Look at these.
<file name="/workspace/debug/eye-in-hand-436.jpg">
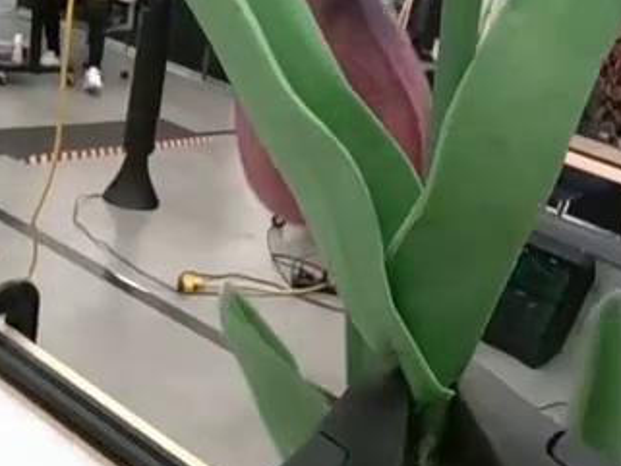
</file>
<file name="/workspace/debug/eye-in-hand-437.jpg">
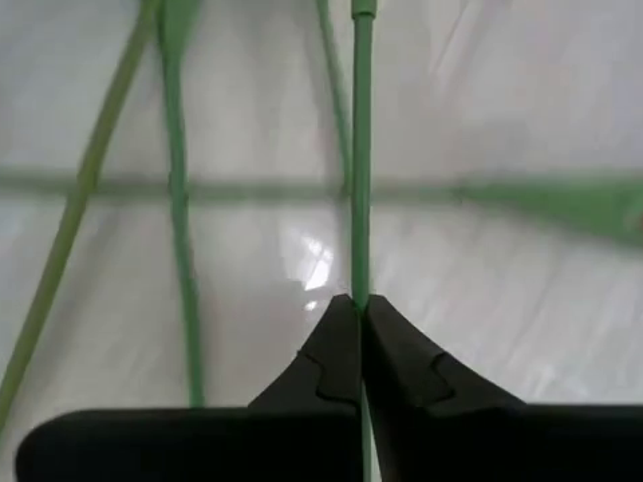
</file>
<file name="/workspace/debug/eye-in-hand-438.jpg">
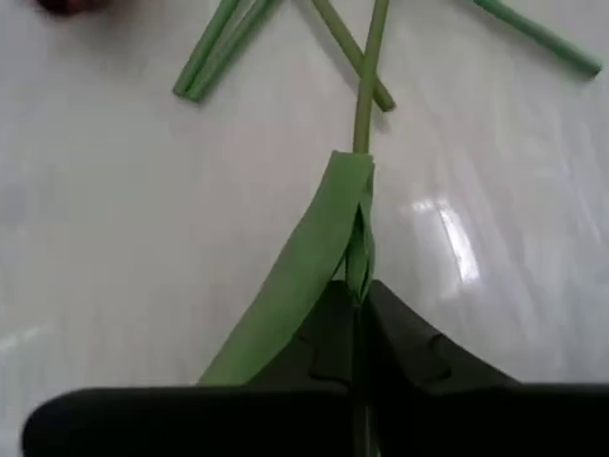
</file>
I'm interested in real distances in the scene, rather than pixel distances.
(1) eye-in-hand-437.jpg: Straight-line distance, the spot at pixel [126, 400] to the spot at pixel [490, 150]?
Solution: Close to 0.16m.
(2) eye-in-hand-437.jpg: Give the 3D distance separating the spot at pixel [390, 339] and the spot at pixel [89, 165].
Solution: It's about 0.11m.
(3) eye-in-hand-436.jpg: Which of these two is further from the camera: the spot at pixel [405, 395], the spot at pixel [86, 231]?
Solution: I'd go with the spot at pixel [86, 231].
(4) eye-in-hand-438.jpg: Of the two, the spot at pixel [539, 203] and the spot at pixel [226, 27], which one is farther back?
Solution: Farther: the spot at pixel [226, 27]
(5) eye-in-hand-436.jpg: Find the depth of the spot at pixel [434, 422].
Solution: The camera is 0.09m from the spot at pixel [434, 422].
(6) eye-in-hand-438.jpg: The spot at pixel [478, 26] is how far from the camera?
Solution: Looks like 0.13m.
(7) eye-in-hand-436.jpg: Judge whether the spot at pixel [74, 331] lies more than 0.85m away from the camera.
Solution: yes
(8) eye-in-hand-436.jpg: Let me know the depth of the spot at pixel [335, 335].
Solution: Close to 2.42m.
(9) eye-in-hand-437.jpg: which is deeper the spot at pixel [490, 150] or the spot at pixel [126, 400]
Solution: The spot at pixel [490, 150] lies farther out.
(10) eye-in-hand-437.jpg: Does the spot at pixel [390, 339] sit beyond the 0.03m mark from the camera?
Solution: yes
